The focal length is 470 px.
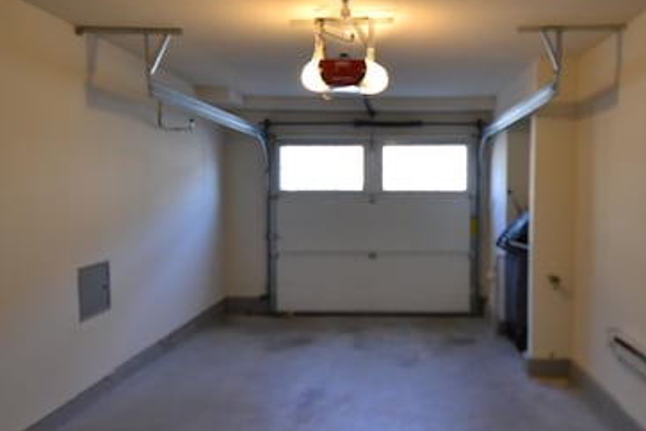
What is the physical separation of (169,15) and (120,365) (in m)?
2.42

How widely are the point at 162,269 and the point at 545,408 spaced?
3.03 metres

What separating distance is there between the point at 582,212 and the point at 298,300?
3.29 meters

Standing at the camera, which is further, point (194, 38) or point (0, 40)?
point (194, 38)

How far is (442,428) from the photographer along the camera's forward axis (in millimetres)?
2842

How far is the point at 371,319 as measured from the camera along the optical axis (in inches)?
206

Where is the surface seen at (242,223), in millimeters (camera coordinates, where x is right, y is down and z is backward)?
(-883, 55, -5559)

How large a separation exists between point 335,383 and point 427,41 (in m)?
2.47

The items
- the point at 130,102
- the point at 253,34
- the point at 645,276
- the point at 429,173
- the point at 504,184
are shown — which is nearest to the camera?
the point at 645,276

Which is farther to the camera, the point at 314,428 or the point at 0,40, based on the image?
the point at 314,428

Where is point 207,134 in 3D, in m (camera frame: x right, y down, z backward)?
(-1.18, -0.87, -4.97)

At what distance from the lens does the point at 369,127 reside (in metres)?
5.19

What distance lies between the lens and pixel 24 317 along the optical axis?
2639 mm

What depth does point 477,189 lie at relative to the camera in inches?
202

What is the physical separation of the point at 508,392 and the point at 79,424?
266 cm

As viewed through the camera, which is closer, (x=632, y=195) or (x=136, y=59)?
(x=632, y=195)

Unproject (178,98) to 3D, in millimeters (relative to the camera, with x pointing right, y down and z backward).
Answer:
(-1014, -852, -3409)

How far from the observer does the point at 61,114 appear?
2797mm

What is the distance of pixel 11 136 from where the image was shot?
246 centimetres

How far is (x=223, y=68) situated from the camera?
3880 millimetres

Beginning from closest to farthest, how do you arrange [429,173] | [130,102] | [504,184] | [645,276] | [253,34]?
[645,276], [253,34], [130,102], [504,184], [429,173]

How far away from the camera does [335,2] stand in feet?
7.18

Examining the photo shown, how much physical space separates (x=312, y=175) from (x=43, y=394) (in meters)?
3.25
